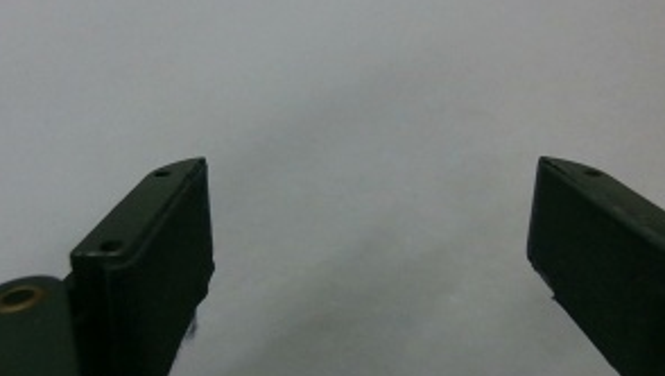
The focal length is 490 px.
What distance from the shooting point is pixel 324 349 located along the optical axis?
129 millimetres

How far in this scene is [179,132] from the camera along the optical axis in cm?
16.4

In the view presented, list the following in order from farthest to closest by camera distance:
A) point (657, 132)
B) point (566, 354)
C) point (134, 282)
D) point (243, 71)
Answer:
point (243, 71) > point (657, 132) > point (566, 354) > point (134, 282)

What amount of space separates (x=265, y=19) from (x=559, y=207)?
0.134 m

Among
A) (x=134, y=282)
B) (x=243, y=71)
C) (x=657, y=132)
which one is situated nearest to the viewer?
(x=134, y=282)

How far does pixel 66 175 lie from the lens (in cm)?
16.0

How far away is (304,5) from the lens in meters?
0.185

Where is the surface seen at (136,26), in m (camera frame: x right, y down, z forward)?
(-0.077, -0.064, 0.189)

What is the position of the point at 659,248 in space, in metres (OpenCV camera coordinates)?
(0.045, 0.008, 0.068)

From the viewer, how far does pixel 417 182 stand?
0.147 m

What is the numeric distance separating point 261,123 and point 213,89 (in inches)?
0.95

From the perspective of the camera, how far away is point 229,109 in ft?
0.545

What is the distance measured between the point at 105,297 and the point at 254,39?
0.438 feet

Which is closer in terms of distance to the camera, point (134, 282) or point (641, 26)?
point (134, 282)

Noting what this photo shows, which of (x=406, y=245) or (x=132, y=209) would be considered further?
(x=406, y=245)

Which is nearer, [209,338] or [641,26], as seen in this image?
[209,338]

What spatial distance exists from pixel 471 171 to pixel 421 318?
0.152ft

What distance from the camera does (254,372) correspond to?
12.8cm

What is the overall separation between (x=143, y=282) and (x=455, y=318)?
0.086 meters

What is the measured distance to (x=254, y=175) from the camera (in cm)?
15.4

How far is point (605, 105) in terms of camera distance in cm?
15.3

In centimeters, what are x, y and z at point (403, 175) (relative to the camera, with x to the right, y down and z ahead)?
(2.1, -0.4, 14.9)

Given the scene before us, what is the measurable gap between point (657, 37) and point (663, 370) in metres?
0.135
